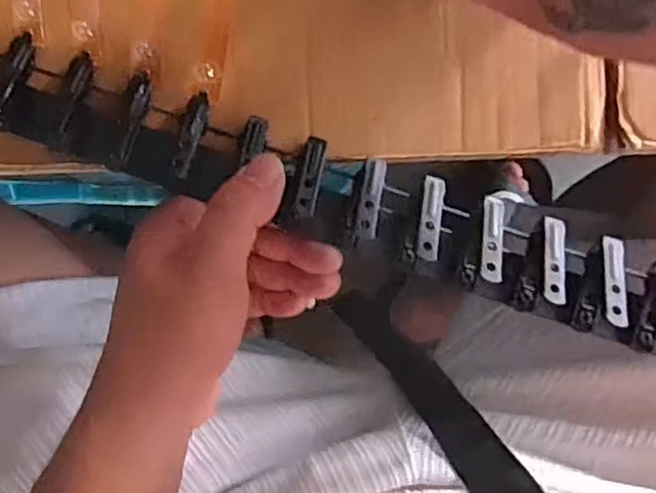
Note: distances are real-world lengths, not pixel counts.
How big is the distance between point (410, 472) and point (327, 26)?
237mm

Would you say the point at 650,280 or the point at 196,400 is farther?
the point at 650,280

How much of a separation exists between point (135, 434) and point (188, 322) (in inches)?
1.95

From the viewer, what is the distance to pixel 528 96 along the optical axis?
0.318 meters

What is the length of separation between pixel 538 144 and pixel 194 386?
0.637 ft

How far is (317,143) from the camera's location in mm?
294

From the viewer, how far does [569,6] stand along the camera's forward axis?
0.242m

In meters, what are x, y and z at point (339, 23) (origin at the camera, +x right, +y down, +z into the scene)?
(0.004, -0.106, 0.299)

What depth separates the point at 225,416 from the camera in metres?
0.393

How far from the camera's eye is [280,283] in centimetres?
32.0

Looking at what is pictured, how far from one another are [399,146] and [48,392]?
236 millimetres

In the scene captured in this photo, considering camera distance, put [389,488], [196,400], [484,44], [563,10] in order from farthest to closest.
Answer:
[389,488], [484,44], [196,400], [563,10]

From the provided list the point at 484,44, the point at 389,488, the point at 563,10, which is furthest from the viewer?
the point at 389,488

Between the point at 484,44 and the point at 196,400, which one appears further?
the point at 484,44

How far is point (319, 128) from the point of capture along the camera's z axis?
30.4 cm

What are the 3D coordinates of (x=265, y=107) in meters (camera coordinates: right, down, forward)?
(-0.031, -0.066, 0.297)

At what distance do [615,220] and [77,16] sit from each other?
431mm

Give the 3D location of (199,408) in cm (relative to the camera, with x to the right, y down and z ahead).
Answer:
(-5.6, 6.7, 27.4)

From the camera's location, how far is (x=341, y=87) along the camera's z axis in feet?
0.999

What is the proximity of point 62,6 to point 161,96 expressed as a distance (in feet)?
0.193

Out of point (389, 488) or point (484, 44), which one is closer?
point (484, 44)

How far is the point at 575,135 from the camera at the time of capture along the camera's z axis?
32.4 centimetres

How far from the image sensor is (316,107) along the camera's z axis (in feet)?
0.994
